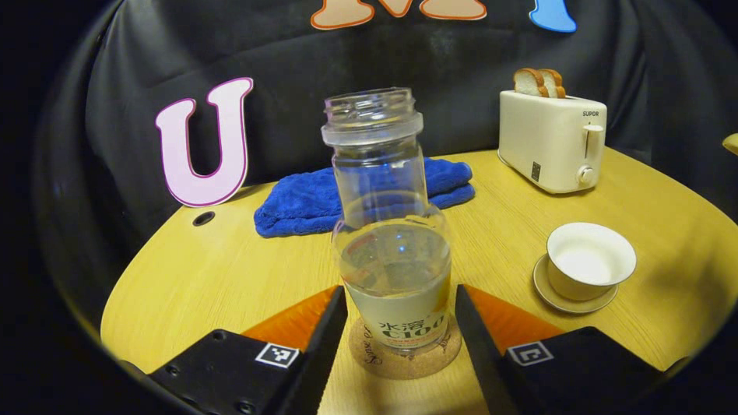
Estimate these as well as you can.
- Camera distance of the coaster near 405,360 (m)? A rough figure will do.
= 0.14
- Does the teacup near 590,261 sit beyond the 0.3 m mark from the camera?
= No
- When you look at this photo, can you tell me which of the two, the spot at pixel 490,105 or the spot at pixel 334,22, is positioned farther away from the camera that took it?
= spot at pixel 490,105
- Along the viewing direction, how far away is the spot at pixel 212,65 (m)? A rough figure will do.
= 0.36
